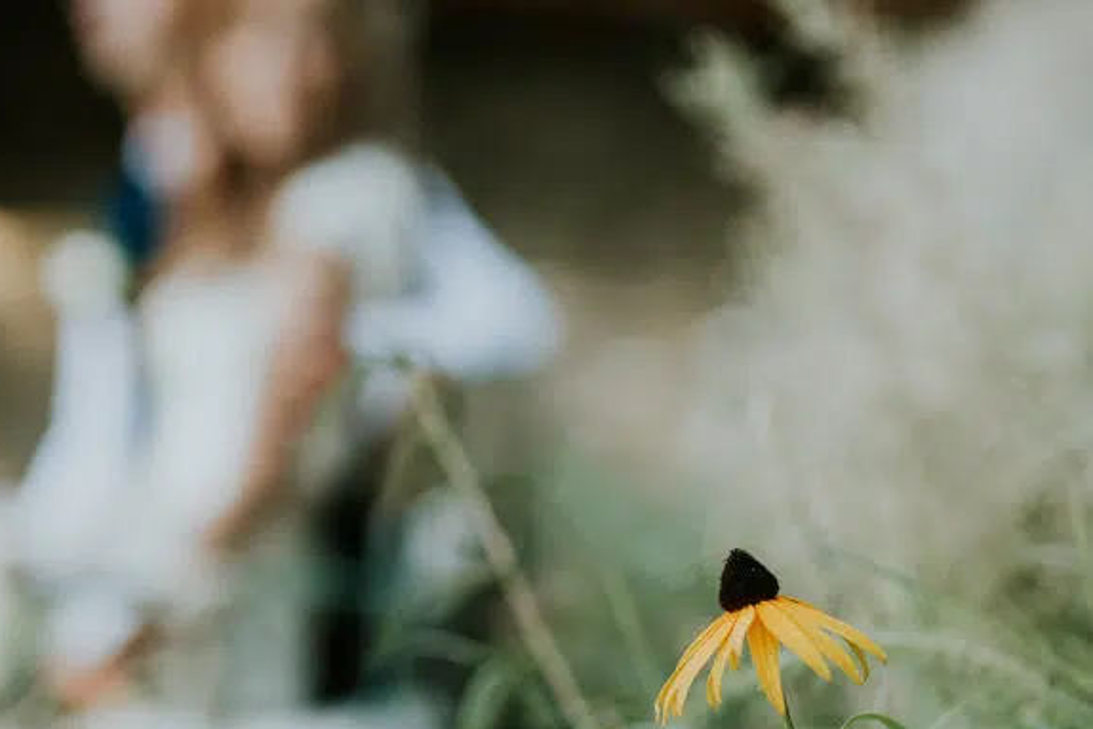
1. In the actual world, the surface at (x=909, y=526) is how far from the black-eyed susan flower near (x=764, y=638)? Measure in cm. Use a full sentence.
Taking depth into account, the surface at (x=909, y=526) and the black-eyed susan flower near (x=764, y=638) are 29.5 cm apart.
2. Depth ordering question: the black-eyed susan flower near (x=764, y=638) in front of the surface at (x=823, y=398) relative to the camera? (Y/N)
Y
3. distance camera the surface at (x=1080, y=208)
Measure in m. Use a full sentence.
From the viewpoint of this photo, the surface at (x=1080, y=208) is 1.016 m away.
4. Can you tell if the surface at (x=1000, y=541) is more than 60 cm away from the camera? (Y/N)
Y
